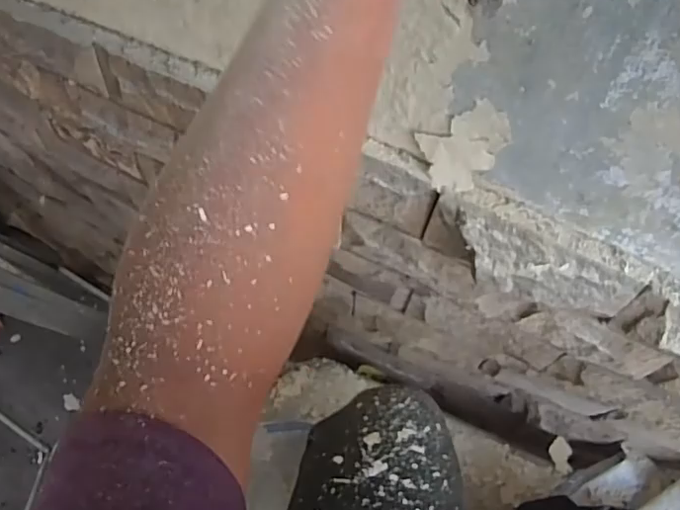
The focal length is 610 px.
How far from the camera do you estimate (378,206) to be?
1.968 ft

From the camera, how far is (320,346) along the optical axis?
106.4cm

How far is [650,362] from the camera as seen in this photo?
601mm

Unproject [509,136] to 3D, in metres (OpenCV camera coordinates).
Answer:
(0.133, -0.093, 0.462)

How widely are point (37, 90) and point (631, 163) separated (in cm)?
76.6

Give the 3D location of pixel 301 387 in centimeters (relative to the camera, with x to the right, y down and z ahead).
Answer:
(-6.1, 20.6, 92.8)

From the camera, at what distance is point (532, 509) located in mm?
720

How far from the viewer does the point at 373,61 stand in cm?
23.2

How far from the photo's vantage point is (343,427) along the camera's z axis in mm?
621

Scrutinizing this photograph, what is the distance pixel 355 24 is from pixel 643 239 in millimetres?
379

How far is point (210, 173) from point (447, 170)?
337 mm

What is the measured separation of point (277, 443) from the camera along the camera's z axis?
0.72 metres

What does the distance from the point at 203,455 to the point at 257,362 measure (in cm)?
4.6

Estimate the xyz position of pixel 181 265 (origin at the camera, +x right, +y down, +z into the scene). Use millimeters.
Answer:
(-59, 4, 223)

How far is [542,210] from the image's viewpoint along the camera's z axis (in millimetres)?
521

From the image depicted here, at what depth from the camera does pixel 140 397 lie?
224mm

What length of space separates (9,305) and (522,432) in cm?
88.8
